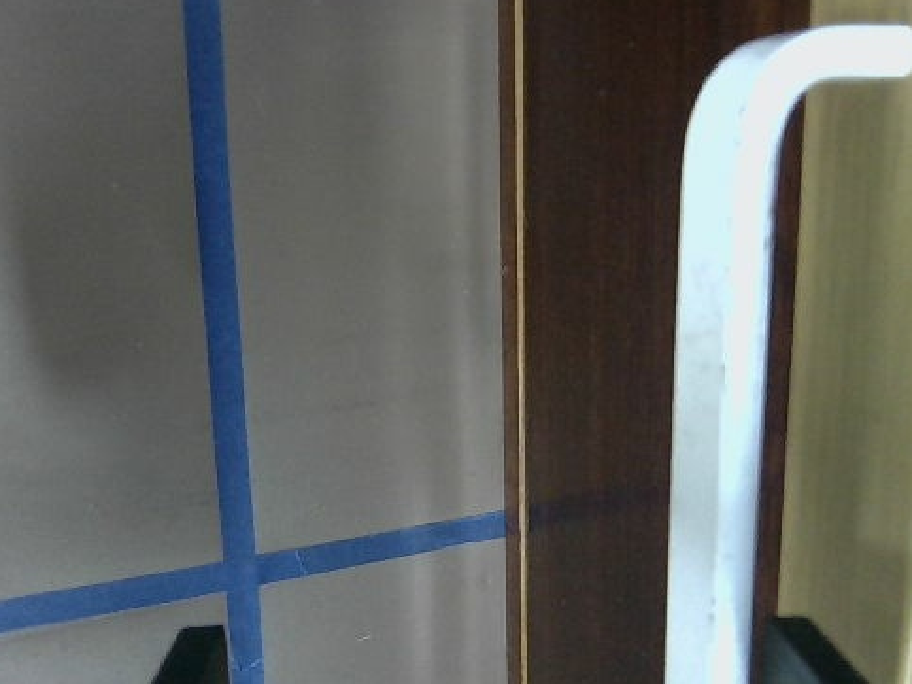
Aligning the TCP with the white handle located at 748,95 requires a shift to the right.
